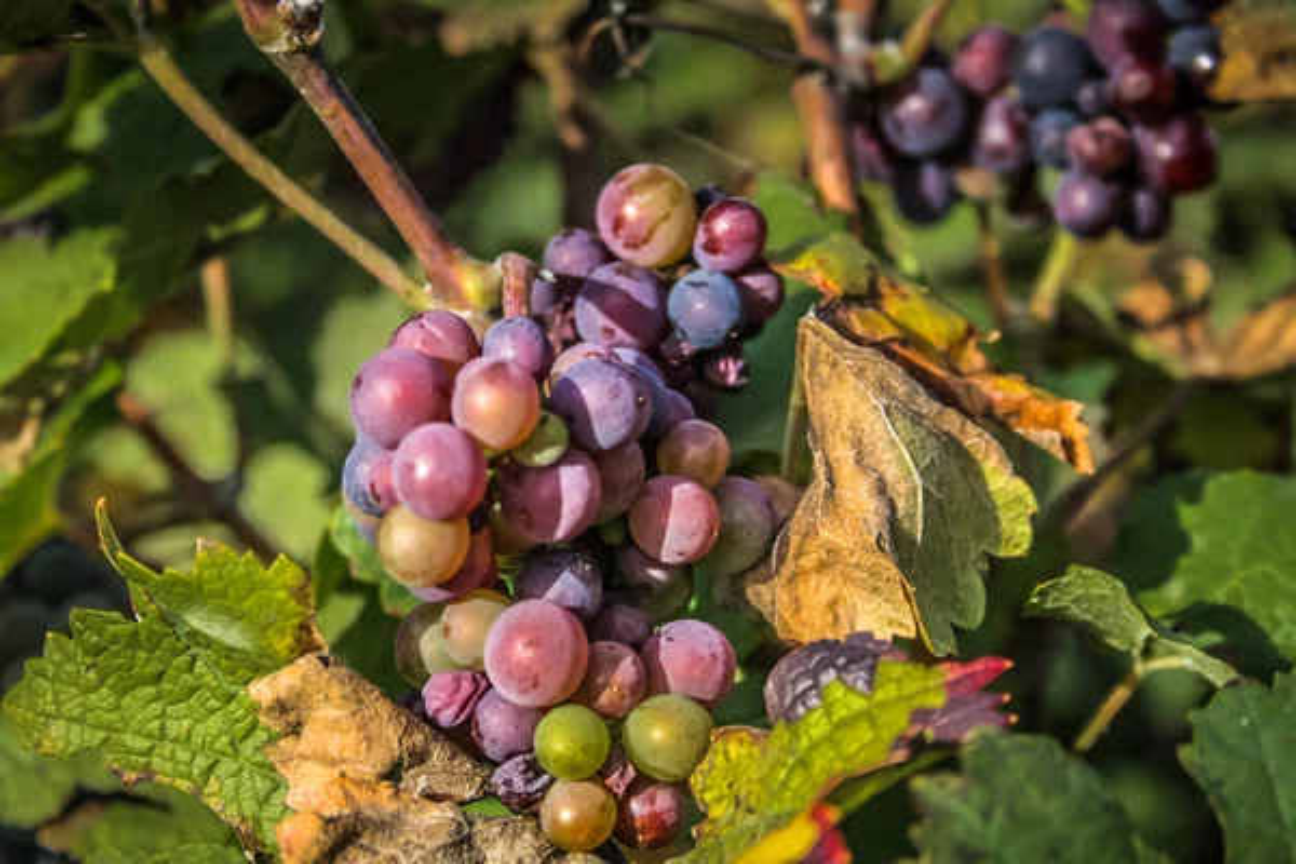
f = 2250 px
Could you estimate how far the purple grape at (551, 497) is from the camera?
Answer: That's 33.4 cm.
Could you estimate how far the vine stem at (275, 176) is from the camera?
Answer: That's 40.2 cm.
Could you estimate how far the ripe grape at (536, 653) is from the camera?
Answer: That's 32.9 cm.
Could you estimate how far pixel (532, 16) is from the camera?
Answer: That's 52.0 cm.
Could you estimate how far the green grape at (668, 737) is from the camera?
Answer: That's 33.6 cm.
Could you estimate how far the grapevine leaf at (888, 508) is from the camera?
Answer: That's 36.3 cm.
